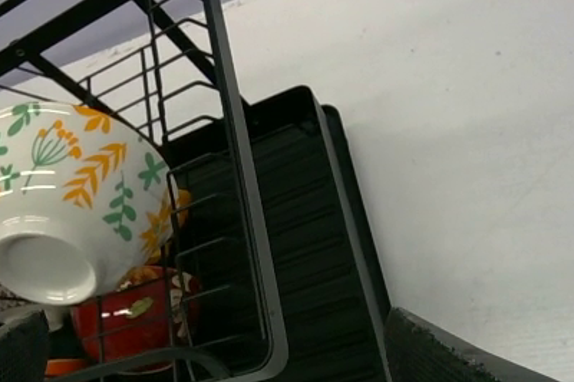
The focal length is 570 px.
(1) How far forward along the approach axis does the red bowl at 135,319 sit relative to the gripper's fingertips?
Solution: 15.6cm
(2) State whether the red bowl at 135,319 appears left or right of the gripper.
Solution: left
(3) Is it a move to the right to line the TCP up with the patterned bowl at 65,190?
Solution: no
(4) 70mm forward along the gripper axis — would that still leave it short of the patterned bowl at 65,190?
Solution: yes
